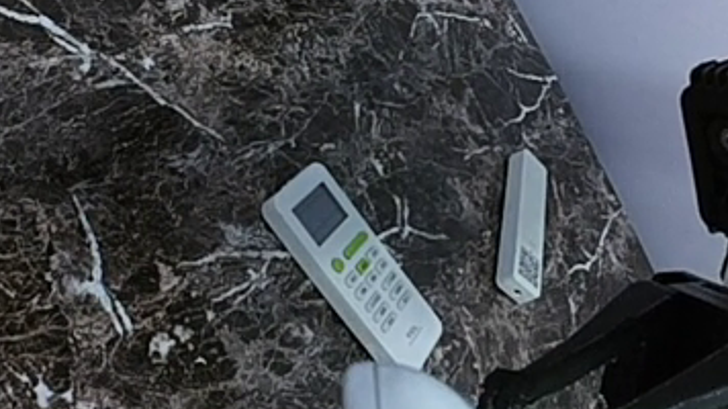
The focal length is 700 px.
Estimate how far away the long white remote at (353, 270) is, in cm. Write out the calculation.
Actual size ≈ 13.8 cm
Opposite edges: (287, 184), (424, 363)
Size in the image = √((424 - 287)² + (363 - 184)²) = 225 px
Depth = focal length · actual size / size in the image = 700 · 13.8 / 225 = 42.9 cm
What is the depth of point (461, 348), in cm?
46.9
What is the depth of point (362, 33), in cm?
56.2
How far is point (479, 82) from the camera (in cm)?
67.1
